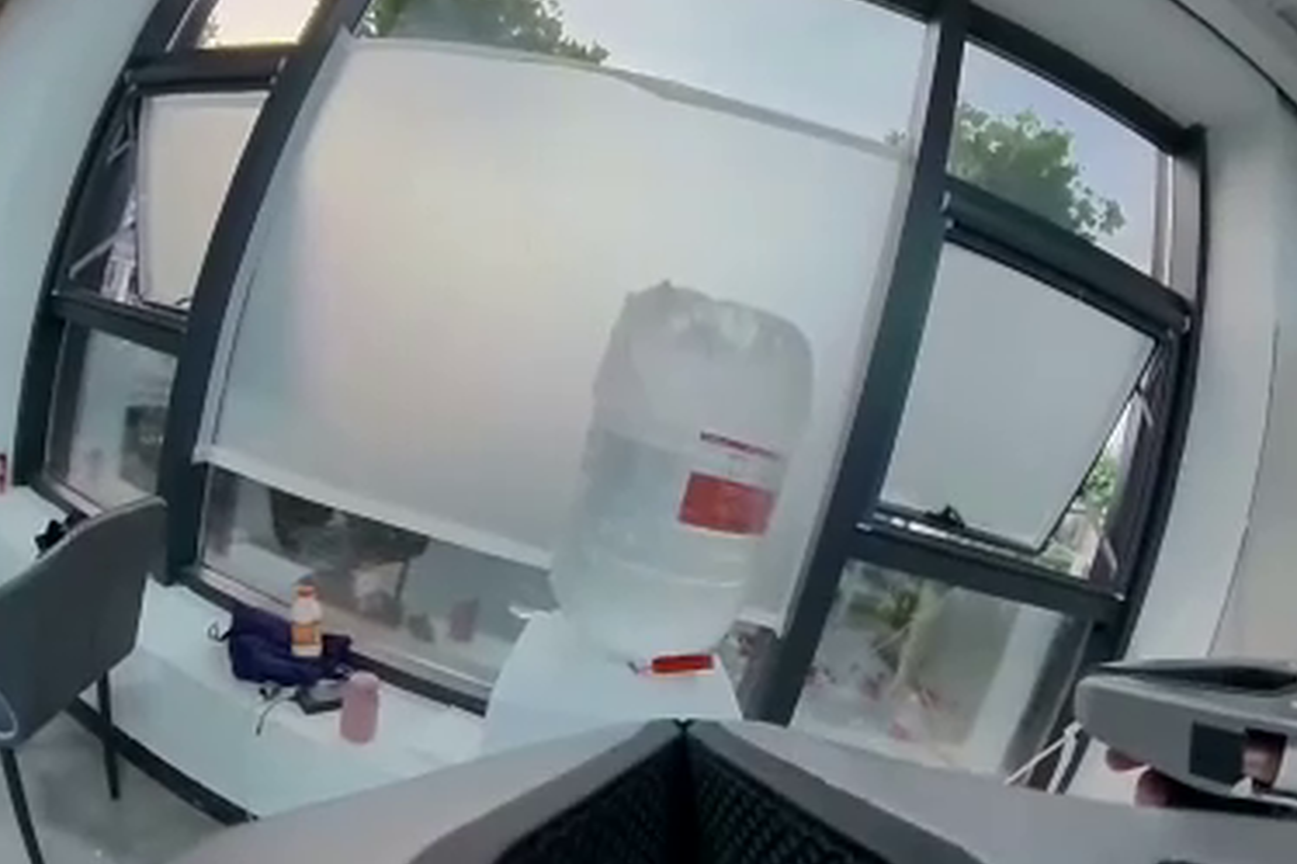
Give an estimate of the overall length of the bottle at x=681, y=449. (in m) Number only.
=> 0.417
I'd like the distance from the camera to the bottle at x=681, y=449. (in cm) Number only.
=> 54.5
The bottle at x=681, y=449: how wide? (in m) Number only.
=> 0.229
